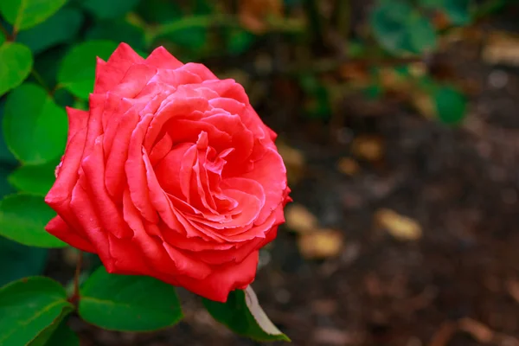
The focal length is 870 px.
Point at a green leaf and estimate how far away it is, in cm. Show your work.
Location: (128, 302)
Edge pixels: (80, 297), (180, 309)
Size in pixels = √((180 - 80)² + (309 - 297)²) = 101 px
Actual size ≈ 4.5 cm
Depth = focal length · actual size / size in pixels = 870 · 4.5 / 101 = 38.8 cm
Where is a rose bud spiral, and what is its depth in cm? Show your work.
Location: (169, 175)
Edge pixels: (97, 62), (249, 282)
Size in pixels = √((249 - 97)² + (282 - 62)²) = 267 px
Actual size ≈ 10.4 cm
Depth = focal length · actual size / size in pixels = 870 · 10.4 / 267 = 33.9 cm
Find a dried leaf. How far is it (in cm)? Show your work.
Location: (398, 225)
Edge pixels: (375, 214), (421, 235)
Size in pixels = √((421 - 375)² + (235 - 214)²) = 51 px
Actual size ≈ 4.7 cm
Depth = focal length · actual size / size in pixels = 870 · 4.7 / 51 = 80.2 cm
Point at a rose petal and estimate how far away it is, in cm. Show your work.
Location: (114, 68)
Edge pixels: (93, 92), (132, 49)
Size in pixels = √((132 - 93)² + (92 - 49)²) = 58 px
Actual size ≈ 2.3 cm
Depth = focal length · actual size / size in pixels = 870 · 2.3 / 58 = 34.5 cm
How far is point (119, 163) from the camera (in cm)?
32.4
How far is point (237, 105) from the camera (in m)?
0.350
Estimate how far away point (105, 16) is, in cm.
48.0
